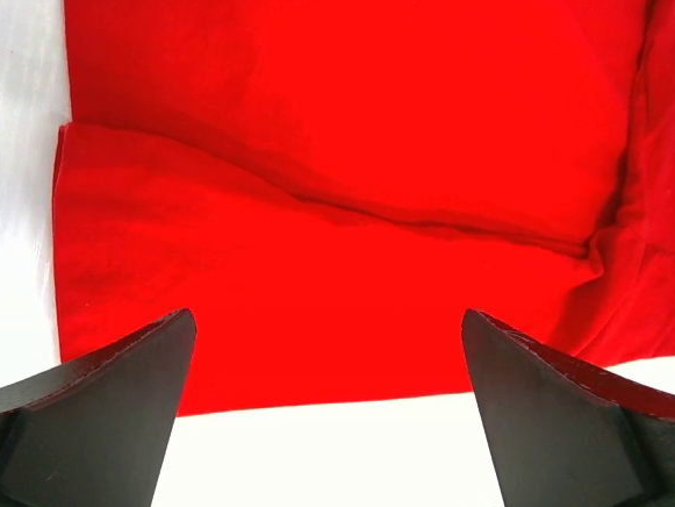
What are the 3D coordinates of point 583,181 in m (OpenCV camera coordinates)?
(0.157, -0.045, 0.292)

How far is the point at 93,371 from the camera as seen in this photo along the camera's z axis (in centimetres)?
9.0

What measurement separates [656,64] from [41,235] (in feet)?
1.156

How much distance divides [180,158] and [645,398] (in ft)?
0.581

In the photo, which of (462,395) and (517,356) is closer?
(517,356)

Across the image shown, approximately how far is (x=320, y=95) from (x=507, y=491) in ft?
0.559

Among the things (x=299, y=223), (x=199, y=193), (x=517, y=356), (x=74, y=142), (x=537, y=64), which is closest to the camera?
(x=517, y=356)

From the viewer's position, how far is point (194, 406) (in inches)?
9.11

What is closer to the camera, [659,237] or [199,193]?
[199,193]

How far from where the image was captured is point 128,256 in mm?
196

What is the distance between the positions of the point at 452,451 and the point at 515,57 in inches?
10.40

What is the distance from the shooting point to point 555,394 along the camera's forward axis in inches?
3.41

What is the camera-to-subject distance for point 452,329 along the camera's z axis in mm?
287

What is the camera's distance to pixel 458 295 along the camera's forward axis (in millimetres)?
279

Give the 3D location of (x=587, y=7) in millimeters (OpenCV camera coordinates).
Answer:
(136, -134, 251)

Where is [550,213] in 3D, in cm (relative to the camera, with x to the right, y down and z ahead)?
(13.4, -2.5, 28.9)

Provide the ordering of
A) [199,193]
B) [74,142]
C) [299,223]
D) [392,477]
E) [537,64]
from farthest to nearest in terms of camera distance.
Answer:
[392,477] > [537,64] > [299,223] > [199,193] > [74,142]

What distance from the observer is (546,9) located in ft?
0.791

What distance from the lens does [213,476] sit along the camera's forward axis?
25.1 cm

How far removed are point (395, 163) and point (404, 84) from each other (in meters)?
0.038

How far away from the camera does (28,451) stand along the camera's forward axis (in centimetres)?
6.8

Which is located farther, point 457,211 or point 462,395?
point 462,395

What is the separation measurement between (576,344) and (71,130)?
329 mm
